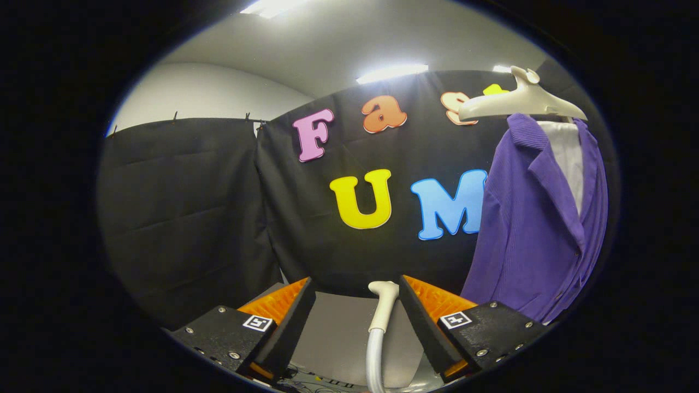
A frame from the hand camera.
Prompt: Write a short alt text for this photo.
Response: A robot gripper faces a purple jacket on a hanger and colorful letters on a black curtain.

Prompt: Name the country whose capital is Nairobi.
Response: Kenya

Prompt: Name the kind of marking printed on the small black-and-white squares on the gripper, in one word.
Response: Fiducial

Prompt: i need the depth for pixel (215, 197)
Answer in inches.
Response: Pixel (215, 197) sits about 29.5 inches away.

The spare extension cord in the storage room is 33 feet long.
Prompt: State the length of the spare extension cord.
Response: 33 feet

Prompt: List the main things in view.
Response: Gripper jaws, purple jacket, hanger, colorful letters, black curtain, white nozzle with hose

